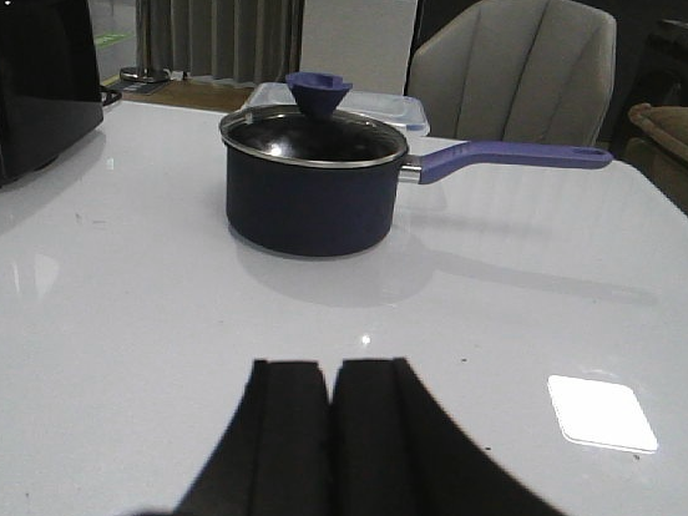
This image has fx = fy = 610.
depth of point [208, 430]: 0.35 m.
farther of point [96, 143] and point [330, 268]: Point [96, 143].
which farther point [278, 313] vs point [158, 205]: Point [158, 205].
